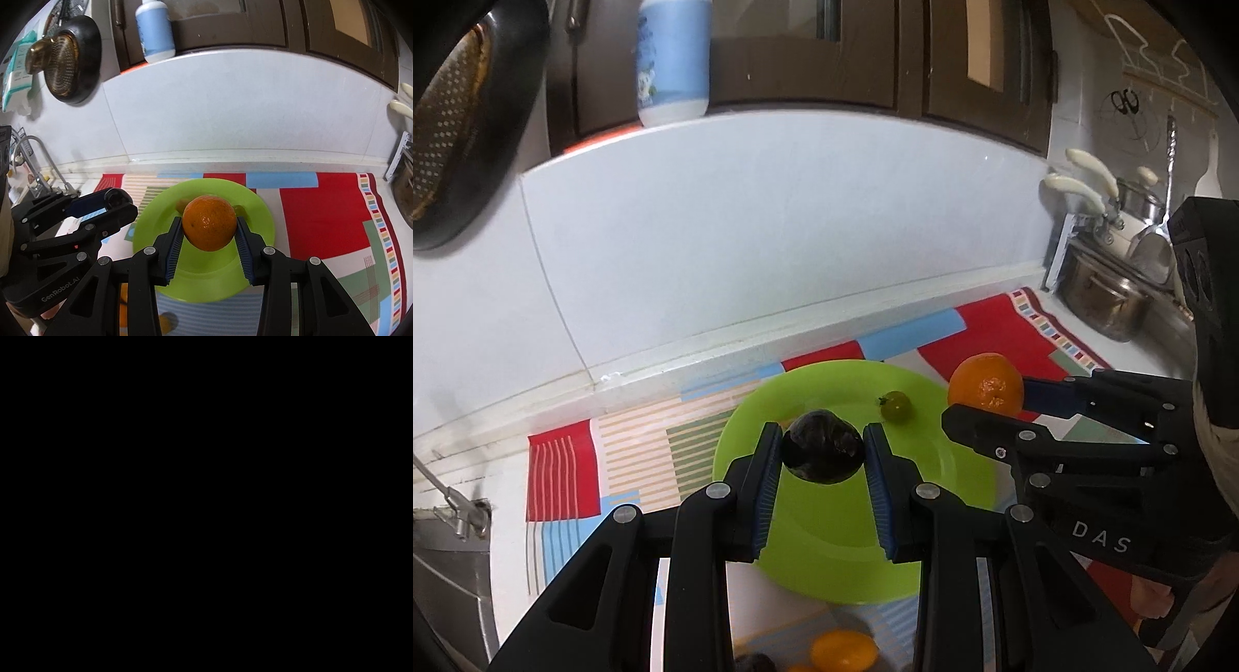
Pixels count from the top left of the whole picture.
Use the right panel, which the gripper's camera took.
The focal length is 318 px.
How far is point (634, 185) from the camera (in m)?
0.177
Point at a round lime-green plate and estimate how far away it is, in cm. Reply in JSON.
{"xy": [827, 548], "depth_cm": 18.3}
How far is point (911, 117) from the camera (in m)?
0.295
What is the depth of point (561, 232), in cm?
16.4
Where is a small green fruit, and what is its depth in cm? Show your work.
Location: (895, 403)
Opposite edges: (880, 413), (910, 401)
Size in pixels = sqrt((910 - 880)^2 + (413 - 401)^2) = 32 px
Actual size ≈ 2.8 cm
Distance from the camera = focal length * actual size / size in pixels = 318 * 2.8 / 32 = 27.8 cm
